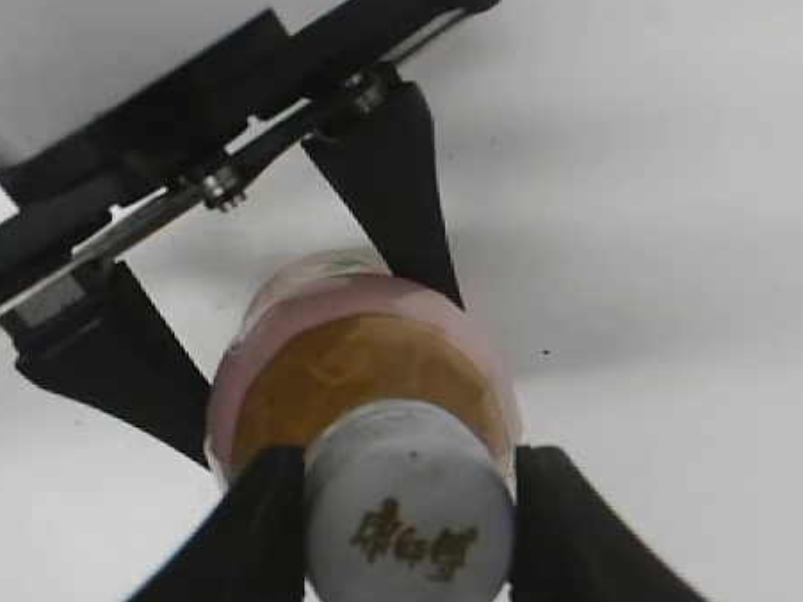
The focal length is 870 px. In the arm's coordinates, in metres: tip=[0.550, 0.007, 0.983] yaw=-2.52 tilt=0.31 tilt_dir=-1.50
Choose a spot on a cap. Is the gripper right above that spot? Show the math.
Cap: at (408, 542)
Spot straight below the gripper: (412, 514)
Offset right in the picture: about -0.003 m
Offset up in the picture: about 0.000 m
Picture right, in the arm's axes = (cos(yaw), sin(yaw)) = (cos(-2.52), sin(-2.52)) = (-0.813, -0.582)
Picture up, in the arm's axes = (-sin(yaw), cos(yaw)) = (0.582, -0.813)
Move = offset right * picture right + offset up * picture up = -0.003 * (-0.813, -0.582) + 0.000 * (0.582, -0.813) = (0.002, 0.002) m
New position = tip + move = (0.550, 0.007) + (0.002, 0.002) = (0.552, 0.009) m
Distance to move = sqrt(0.002^2 + 0.002^2) = 0.003 m
Lined up (within 0.02 m)? 0.003 < 0.02, so yes
